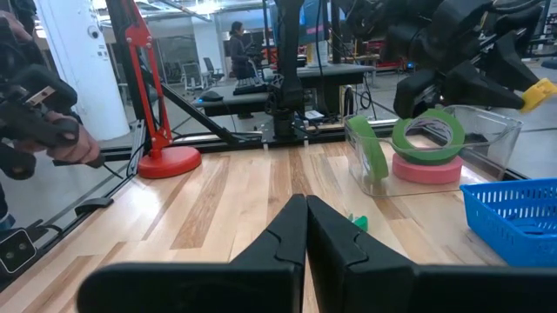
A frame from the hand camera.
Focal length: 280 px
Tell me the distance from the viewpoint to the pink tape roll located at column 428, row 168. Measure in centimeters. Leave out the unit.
49.2
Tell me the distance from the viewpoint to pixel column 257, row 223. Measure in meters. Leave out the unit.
0.433
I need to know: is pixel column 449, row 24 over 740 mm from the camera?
Nope
